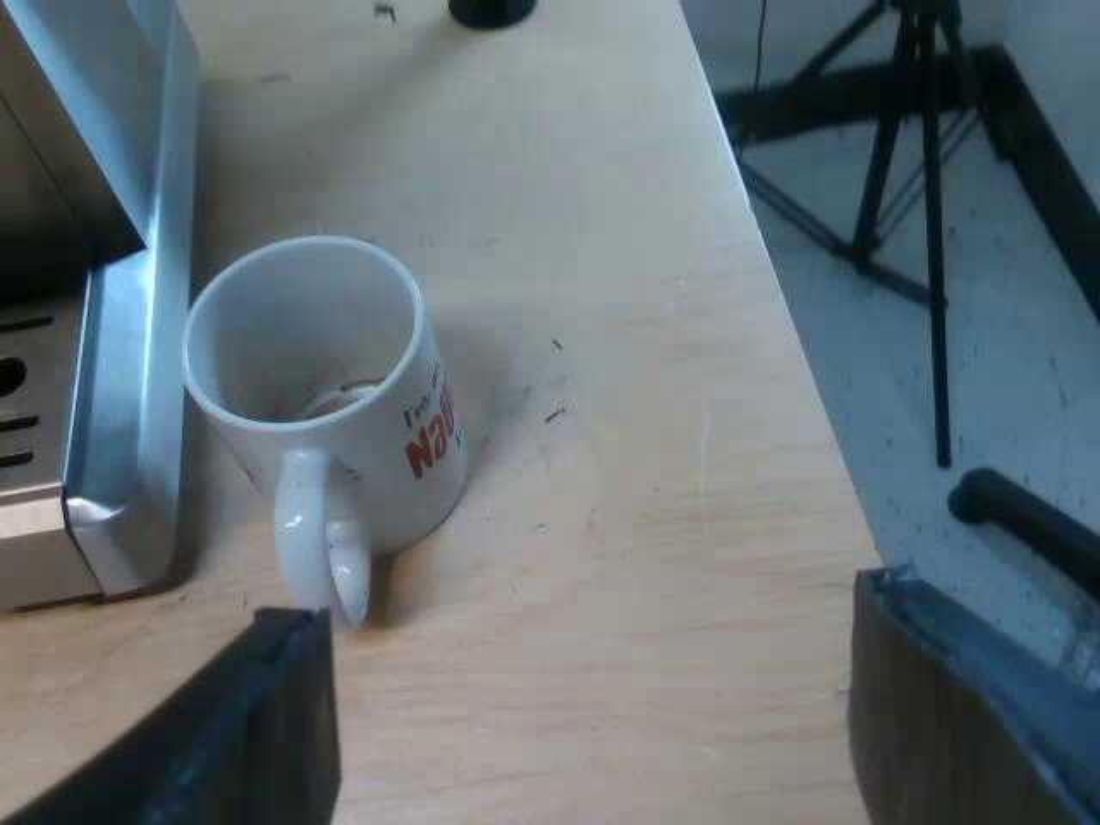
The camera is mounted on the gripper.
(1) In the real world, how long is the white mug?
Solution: around 12.1 centimeters
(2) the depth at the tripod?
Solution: around 153.0 centimeters
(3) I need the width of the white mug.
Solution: around 7.6 centimeters
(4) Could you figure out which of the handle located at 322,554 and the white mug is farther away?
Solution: the white mug
